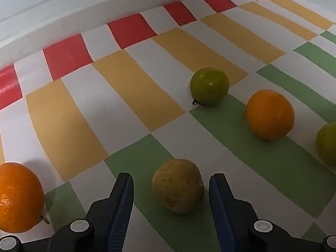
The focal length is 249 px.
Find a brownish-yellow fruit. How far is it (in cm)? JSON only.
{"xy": [178, 186], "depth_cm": 11.7}
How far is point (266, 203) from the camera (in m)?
0.13
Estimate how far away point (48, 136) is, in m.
0.17
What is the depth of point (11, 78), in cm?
20.2
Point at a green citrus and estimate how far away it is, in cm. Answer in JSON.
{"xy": [209, 85], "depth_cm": 16.9}
